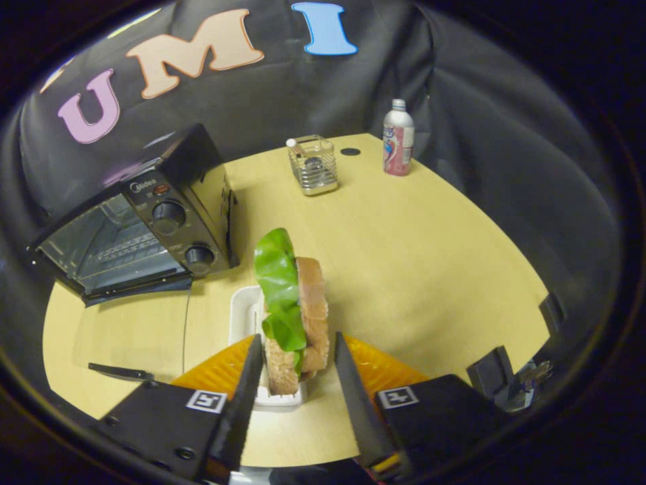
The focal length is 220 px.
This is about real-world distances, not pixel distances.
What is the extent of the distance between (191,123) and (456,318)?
0.80m

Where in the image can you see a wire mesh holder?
[312, 165]

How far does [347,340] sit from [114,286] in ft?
1.24

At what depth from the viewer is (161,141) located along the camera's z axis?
0.24 meters

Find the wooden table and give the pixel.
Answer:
(416, 257)

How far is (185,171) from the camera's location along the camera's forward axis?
19.8 cm

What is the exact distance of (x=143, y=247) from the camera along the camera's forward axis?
0.983 ft

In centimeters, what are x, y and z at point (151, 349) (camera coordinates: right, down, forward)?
(-23.8, 17.2, 20.5)

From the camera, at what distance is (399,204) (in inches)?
15.29

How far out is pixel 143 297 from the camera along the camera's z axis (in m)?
0.27

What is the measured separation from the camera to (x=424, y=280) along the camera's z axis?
0.894 ft

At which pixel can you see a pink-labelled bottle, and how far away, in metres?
(398,138), 0.383 metres

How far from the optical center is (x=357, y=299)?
0.26m

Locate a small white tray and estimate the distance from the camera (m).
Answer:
(244, 312), 0.228 m

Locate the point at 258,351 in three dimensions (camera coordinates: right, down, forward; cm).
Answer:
(-3.7, 7.4, 11.3)

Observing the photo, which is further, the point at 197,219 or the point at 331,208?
the point at 331,208

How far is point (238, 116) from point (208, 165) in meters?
0.39

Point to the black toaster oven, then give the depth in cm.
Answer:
[145, 223], 18.4 cm

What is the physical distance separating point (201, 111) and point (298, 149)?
435 millimetres

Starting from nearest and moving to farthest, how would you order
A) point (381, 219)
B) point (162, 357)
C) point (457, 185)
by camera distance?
point (162, 357)
point (381, 219)
point (457, 185)

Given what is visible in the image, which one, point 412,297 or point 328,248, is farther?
point 328,248

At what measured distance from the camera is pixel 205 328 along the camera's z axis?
0.24m
